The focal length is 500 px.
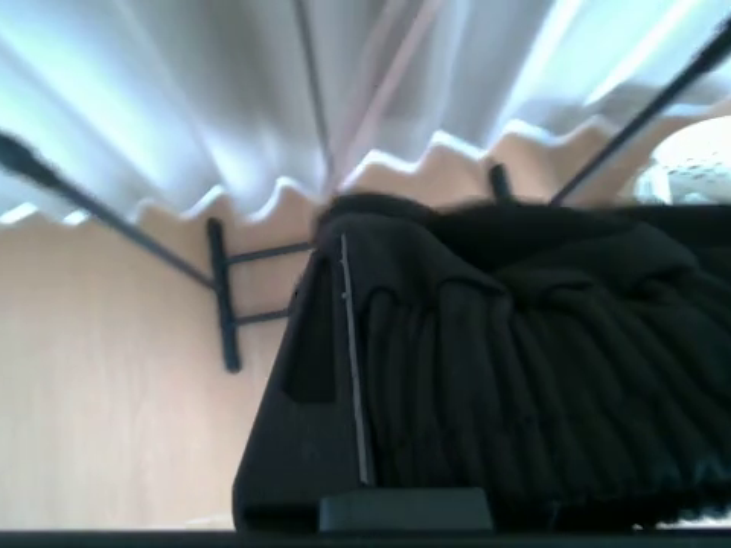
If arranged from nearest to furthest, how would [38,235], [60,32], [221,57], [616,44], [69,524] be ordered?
[60,32] → [221,57] → [616,44] → [69,524] → [38,235]

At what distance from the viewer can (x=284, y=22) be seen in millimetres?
675

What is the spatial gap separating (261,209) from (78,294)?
1.769 feet

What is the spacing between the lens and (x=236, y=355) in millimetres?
1213

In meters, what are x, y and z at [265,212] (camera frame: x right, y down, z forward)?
(-0.269, -0.166, 1.313)

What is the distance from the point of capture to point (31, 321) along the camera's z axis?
1249mm

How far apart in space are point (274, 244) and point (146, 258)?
1.141 ft

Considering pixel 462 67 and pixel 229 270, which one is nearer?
pixel 462 67

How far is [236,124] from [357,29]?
0.310 meters

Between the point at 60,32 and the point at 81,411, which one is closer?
the point at 60,32

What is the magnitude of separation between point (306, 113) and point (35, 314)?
0.940m

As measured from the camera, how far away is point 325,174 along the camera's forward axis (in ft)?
3.827

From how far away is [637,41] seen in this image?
3.183 feet

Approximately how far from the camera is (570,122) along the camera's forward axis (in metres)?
1.274

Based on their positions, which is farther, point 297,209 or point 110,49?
point 297,209

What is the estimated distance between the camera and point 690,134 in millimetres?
1042

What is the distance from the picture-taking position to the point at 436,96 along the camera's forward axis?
3.394ft

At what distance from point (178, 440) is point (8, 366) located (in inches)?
19.93

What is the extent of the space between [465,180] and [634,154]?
444mm

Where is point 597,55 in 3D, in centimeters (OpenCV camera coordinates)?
(45.4, -43.1, 100.8)

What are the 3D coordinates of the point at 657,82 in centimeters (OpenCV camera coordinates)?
(65.8, -43.4, 117.1)

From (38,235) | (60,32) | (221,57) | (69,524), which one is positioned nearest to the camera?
(60,32)

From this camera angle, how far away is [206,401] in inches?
47.48
